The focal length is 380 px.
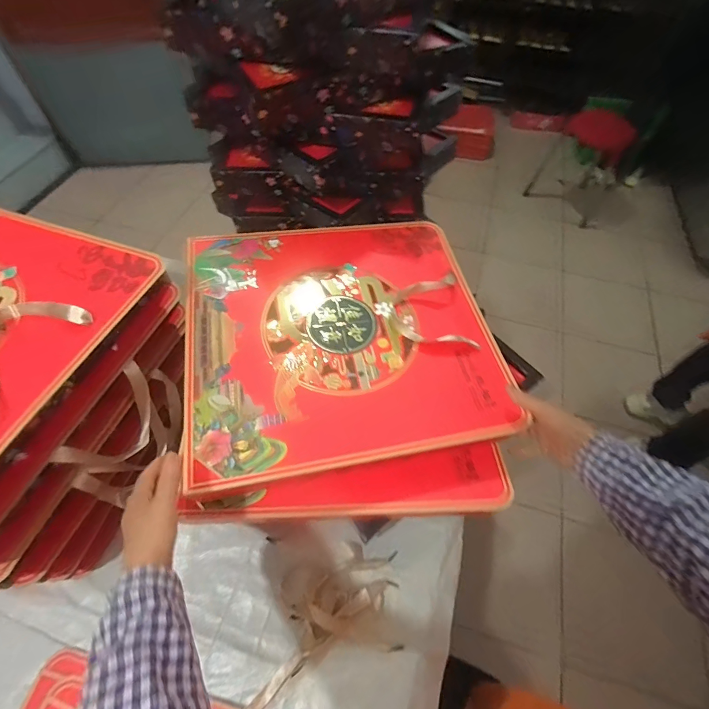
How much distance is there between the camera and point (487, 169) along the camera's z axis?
1943mm

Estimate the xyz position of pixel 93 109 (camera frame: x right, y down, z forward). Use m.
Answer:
(-1.148, -1.078, 1.681)

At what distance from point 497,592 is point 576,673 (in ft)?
0.915

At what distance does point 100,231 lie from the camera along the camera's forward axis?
1.967m

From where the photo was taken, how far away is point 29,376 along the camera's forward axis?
45.9 cm

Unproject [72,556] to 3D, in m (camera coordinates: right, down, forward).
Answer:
(-0.409, 0.293, 0.554)

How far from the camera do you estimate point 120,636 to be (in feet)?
1.020

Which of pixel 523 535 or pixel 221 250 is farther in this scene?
pixel 523 535

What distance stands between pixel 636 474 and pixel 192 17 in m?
0.881

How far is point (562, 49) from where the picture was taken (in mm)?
1869

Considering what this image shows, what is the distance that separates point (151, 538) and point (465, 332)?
0.495m

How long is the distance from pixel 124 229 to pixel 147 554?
6.786 ft

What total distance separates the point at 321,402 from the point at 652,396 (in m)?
1.365

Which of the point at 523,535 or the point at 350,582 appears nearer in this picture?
the point at 350,582

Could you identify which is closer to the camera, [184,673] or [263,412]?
[184,673]

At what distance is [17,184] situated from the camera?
190.9cm

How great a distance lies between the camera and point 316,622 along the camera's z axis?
57.0cm

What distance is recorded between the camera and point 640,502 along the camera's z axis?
39.3 cm

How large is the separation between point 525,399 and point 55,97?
7.377ft

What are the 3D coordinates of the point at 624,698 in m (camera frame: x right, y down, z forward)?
(0.716, 0.912, 1.015)

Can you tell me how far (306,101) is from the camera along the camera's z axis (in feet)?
2.052

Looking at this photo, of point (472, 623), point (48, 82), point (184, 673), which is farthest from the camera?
point (48, 82)

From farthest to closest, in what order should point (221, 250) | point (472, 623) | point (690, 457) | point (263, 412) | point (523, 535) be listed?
point (690, 457) → point (523, 535) → point (472, 623) → point (221, 250) → point (263, 412)
